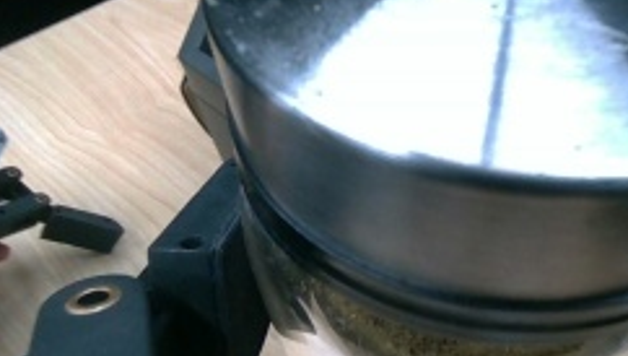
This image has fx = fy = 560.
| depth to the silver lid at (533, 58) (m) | 0.05 |
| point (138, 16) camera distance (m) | 0.57 |
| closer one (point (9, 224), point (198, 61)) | point (198, 61) |
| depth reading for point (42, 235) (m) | 0.35 |
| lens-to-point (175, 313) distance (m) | 0.08 |
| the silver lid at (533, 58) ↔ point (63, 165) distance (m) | 0.43 |
